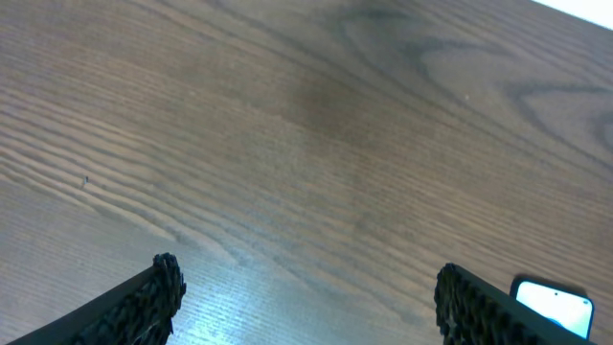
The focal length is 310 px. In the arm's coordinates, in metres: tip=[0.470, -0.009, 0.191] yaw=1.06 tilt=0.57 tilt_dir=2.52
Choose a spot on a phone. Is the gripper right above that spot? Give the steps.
Phone: at (562, 303)
Spot straight below the gripper: (292, 233)
Offset right in the image ≈ 0.252 m
Offset up in the image ≈ -0.064 m
Image right, in the arm's axes = (cos(yaw), sin(yaw)) = (cos(1.06), sin(1.06)) = (0.489, 0.872)
Image up, in the arm's axes = (-sin(yaw), cos(yaw)) = (-0.872, 0.489)
Move = offset right × image right + offset up × image up = 0.252 × (0.489, 0.872) + (-0.064) × (-0.872, 0.489) = (0.179, 0.188) m
Target = tip + move = (0.470, -0.009) + (0.179, 0.188) = (0.649, 0.179) m
Length of the move = √(0.179² + 0.188²) = 0.260 m
Lined up (within 0.02 m)? 0.260 ≥ 0.02, so no
